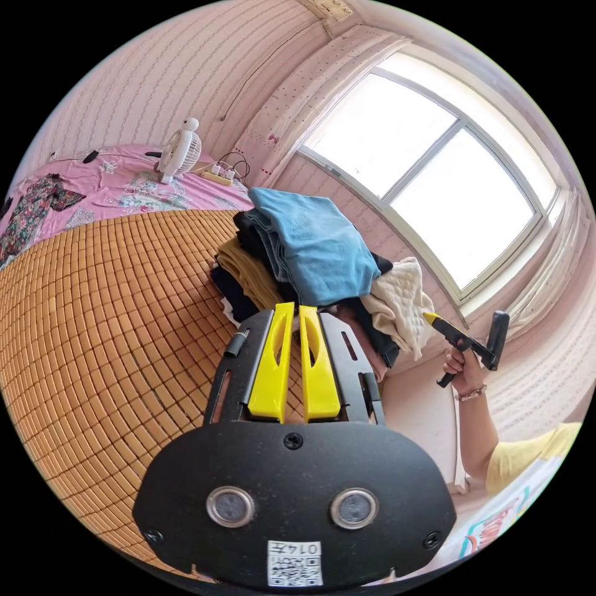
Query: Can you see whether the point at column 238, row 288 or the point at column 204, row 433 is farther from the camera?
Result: the point at column 238, row 288
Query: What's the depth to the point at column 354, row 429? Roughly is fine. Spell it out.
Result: two inches
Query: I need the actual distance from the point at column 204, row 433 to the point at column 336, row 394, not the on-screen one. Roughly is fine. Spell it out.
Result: two inches
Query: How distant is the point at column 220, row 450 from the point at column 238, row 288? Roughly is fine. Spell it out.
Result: eighteen inches
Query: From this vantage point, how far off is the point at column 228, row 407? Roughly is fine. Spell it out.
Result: two inches
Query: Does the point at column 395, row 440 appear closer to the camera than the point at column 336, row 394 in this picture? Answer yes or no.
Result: yes
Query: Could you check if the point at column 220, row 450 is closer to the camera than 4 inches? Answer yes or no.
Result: yes
